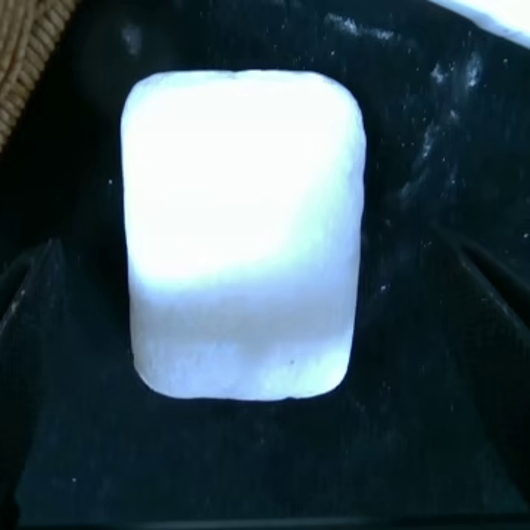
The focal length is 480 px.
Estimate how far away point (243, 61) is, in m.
0.126
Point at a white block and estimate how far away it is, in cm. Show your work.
Position in the image: (243, 234)
Edge pixels: (243, 71), (243, 399)
Size in the image = 399 - 71 = 328 px
Physical size ≈ 8.3 cm
Distance = focal length × physical size / size in the image = 480 × 8.3 / 328 = 12.1 cm
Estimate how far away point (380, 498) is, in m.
0.162
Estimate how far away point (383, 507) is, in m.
0.162
